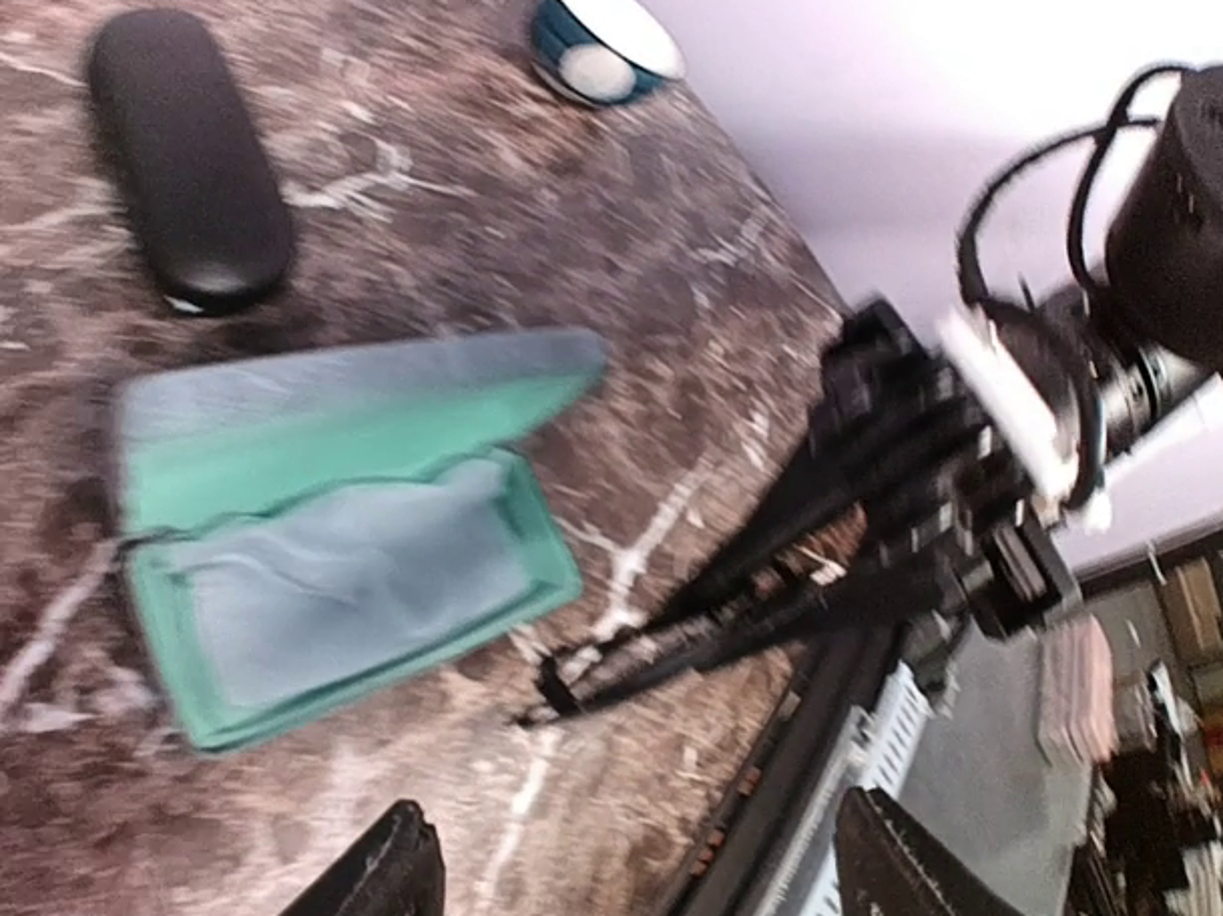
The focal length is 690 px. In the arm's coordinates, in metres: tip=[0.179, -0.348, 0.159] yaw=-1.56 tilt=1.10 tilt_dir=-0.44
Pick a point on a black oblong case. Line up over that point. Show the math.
Black oblong case: pixel (175, 127)
Going straight down, the gripper lands at: (339, 810)
Offset right in the image ≈ -0.127 m
Offset up in the image ≈ 0.209 m
Image right, in the arm's axes = (cos(yaw), sin(yaw)) = (cos(-1.56), sin(-1.56)) = (0.011, -1.000)
Image up, in the arm's axes = (-sin(yaw), cos(yaw)) = (1.000, 0.011)
Move = offset right × image right + offset up × image up = -0.127 × (0.011, -1.000) + 0.209 × (1.000, 0.011) = (0.208, 0.129) m
New position = tip + move = (0.179, -0.348) + (0.208, 0.129) = (0.387, -0.219) m
Length of the move = √(0.208² + 0.129²) = 0.245 m
Lined up to begin with (within 0.02 m)? 0.245 ≥ 0.02, so no
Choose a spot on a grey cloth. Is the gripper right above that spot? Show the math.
Grey cloth: pixel (314, 595)
Going straight down, the gripper lands at: (339, 810)
Offset right in the image ≈ -0.019 m
Offset up in the image ≈ 0.068 m
Image right, in the arm's axes = (cos(yaw), sin(yaw)) = (cos(-1.56), sin(-1.56)) = (0.011, -1.000)
Image up, in the arm's axes = (-sin(yaw), cos(yaw)) = (1.000, 0.011)
Move = offset right × image right + offset up × image up = -0.019 × (0.011, -1.000) + 0.068 × (1.000, 0.011) = (0.068, 0.020) m
New position = tip + move = (0.179, -0.348) + (0.068, 0.020) = (0.247, -0.328) m
Length of the move = √(0.068² + 0.020²) = 0.071 m
Lined up (within 0.02 m)? 0.071 ≥ 0.02, so no
